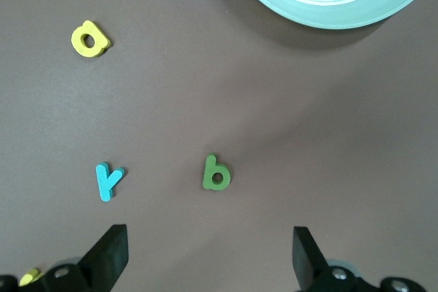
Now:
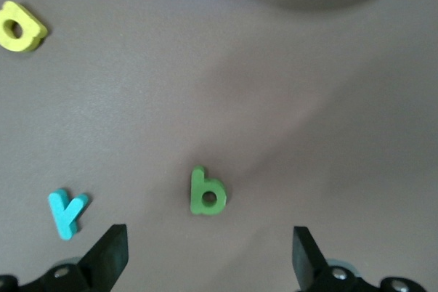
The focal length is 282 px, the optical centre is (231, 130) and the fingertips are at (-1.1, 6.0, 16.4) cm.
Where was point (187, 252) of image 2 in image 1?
[196, 218]
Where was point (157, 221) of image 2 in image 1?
[175, 193]
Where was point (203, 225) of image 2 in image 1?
[211, 197]
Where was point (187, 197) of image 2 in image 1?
[201, 175]
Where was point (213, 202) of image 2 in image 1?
[220, 181]
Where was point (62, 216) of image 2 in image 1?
[105, 183]
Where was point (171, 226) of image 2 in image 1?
[186, 197]
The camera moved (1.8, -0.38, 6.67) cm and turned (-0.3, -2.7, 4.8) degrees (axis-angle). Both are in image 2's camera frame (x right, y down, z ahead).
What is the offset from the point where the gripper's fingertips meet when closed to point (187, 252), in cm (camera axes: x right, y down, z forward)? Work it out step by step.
Match in image 1: (196, 218)
Lens distortion: small
Without the rotation = (196, 218) rotated by (0.3, 2.7, -4.8) degrees = (217, 218)
Parallax in y = 218 - 252 = -34 px
Pixels from centre = 218 - 130 = 88 px
Depth = (focal length * move down - pixels from centre * move ahead) / parallax = (282 * (-0.38) - 88 * 6.67) / (-34) = (-107.16 - 586.96) / (-34) = -694.12 / (-34) = 20.4 cm
Right of the camera = (x - centre x) * depth / focal length = (187 - 231) * 20.4 / 282 = -3.2 cm
Down from the camera = (y - centre y) * depth / focal length = (252 - 130) * 20.4 / 282 = 8.8 cm
Offset = (right, down, depth) - fingertips = (-3.2, 8.8, 20.4) - (-1.1, 6.0, 16.4) = (-2.1, 2.8, 4.0) cm
Between the fingers? no
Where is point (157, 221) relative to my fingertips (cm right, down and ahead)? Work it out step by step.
Match in image 1: (175, 193)
Lens distortion: small
Without the rotation = (175, 193) rotated by (0.3, 2.7, -4.8) degrees = (194, 195)
Parallax in x = 194 - 157 = 37 px
Pixels from centre = 194 - 231 = -37 px
Depth = (focal length * move right - pixels from centre * move ahead) / parallax = (282 * 1.8 - (-37) * 6.67) / 37 = (507.6 - (-246.79)) / 37 = 754.39 / 37 = 20.4 cm
Right of the camera = (x - centre x) * depth / focal length = (157 - 231) * 20.4 / 282 = -5.4 cm
Down from the camera = (y - centre y) * depth / focal length = (221 - 130) * 20.4 / 282 = 6.6 cm
Offset = (right, down, depth) - fingertips = (-5.4, 6.6, 20.4) - (-1.1, 6.0, 16.4) = (-4.3, 0.6, 4.0) cm
Between the fingers? no
